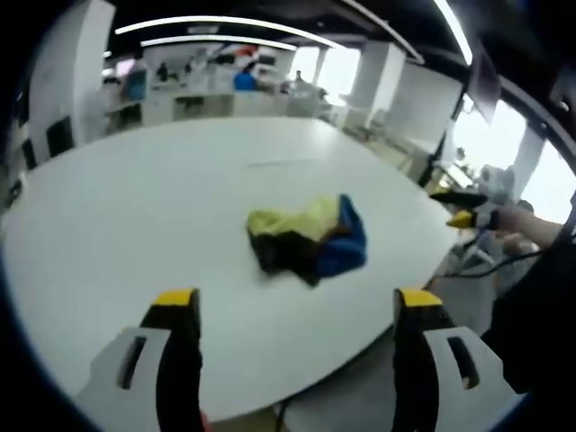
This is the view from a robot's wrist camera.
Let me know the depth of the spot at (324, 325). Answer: approximately 0.268 metres
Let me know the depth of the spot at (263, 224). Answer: approximately 0.375 metres
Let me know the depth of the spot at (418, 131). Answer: approximately 3.591 metres
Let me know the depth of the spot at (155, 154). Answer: approximately 0.543 metres
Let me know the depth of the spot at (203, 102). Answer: approximately 3.756 metres
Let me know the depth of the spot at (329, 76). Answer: approximately 4.280 metres
